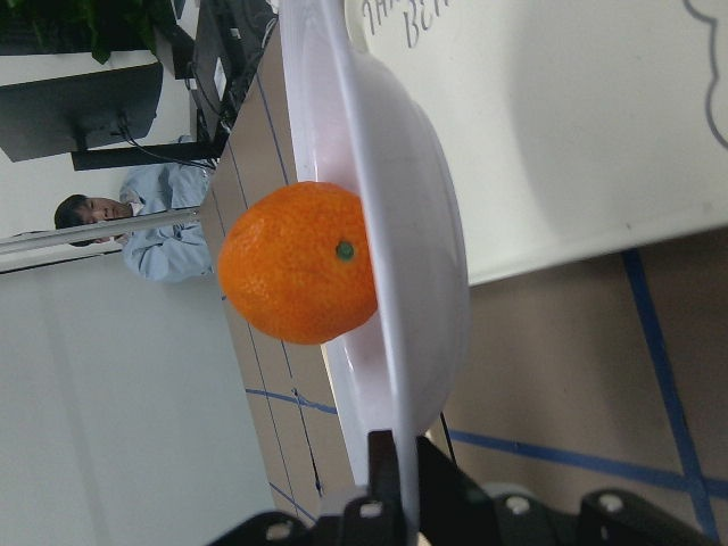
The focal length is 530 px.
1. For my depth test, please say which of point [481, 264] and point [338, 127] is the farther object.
point [481, 264]
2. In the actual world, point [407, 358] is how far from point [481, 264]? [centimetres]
26.8
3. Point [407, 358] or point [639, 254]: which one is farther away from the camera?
point [639, 254]
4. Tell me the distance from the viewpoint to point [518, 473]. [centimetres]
39.3
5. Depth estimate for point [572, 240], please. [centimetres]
29.8
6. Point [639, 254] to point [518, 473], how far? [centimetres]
20.5
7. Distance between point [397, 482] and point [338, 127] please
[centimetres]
13.6
